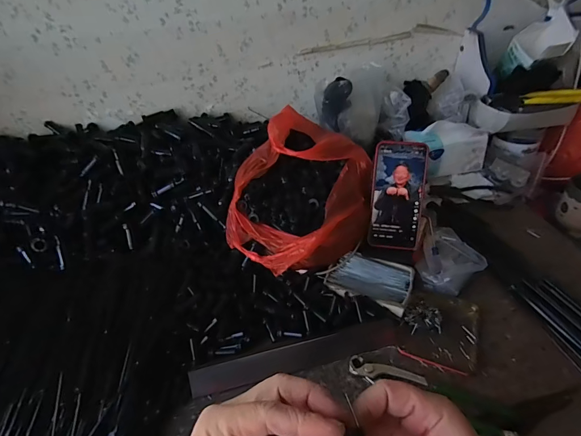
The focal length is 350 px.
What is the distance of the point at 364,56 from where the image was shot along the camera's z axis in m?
0.801

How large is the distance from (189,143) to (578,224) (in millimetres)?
785

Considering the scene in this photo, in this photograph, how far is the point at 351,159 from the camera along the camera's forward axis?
1.840 feet

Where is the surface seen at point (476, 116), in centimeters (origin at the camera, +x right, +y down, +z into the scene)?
(41.0, -22.2, 78.3)

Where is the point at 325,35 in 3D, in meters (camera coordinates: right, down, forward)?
(0.073, -0.383, 0.754)

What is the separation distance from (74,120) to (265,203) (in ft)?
1.568

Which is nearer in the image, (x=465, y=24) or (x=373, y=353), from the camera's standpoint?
(x=373, y=353)

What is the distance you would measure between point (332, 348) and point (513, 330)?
266 mm

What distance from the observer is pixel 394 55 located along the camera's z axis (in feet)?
2.699

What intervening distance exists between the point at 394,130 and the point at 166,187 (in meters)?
0.493

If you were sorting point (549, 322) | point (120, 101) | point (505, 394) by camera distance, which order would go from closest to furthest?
point (505, 394), point (549, 322), point (120, 101)

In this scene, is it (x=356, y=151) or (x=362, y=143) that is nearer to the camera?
(x=356, y=151)

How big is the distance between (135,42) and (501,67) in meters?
0.807

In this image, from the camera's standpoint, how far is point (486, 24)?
2.688 ft

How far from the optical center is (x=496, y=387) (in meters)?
0.446

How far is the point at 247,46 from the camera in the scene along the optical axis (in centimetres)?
72.7

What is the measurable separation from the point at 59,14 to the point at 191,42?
0.221 metres

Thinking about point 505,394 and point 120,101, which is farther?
point 120,101

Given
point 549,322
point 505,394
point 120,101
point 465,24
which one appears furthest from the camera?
point 465,24

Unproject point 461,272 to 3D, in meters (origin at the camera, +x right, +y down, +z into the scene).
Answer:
(0.271, 0.087, 0.556)

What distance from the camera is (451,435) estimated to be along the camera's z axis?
20.1cm

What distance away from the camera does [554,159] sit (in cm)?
80.0

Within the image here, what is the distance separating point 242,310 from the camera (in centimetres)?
52.2
